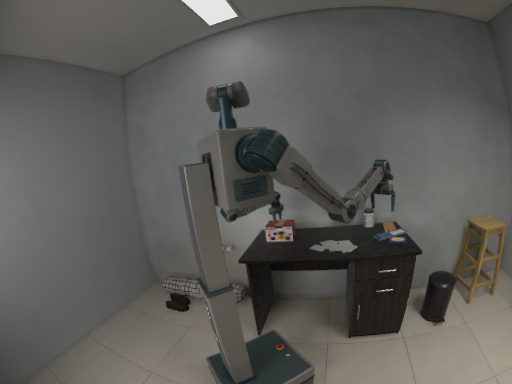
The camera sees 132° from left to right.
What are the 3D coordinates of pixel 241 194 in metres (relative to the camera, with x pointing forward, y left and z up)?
(0.731, 0.048, -0.008)

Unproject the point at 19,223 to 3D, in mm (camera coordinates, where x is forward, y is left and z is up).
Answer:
(1027, 1892, -252)

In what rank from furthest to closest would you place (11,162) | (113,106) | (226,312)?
(113,106) → (11,162) → (226,312)

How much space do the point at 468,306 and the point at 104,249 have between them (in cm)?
357.0

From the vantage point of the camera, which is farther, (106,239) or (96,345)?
(106,239)

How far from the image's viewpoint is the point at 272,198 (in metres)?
0.791

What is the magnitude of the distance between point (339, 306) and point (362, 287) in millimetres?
686

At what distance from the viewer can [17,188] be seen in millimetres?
1030

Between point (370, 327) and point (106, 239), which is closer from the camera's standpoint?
point (370, 327)

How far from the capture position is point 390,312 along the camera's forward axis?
1193 mm

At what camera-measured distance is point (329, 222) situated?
1.803 m

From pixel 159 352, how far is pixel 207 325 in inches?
20.39

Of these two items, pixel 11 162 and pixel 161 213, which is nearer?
pixel 11 162

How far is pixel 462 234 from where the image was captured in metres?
1.427

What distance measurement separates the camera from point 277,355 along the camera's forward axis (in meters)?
1.070

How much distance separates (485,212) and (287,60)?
2.377 m

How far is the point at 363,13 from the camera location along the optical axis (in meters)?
1.341

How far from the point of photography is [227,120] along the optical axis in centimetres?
80.4

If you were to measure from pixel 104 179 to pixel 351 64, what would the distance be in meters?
2.617

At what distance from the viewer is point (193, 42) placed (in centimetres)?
183.2

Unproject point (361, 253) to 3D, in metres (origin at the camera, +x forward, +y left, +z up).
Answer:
(1.233, -0.655, -0.382)

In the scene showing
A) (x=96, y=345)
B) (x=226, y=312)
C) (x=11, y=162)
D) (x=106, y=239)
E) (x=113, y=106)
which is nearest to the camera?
(x=226, y=312)

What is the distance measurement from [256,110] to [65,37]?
1.864 m
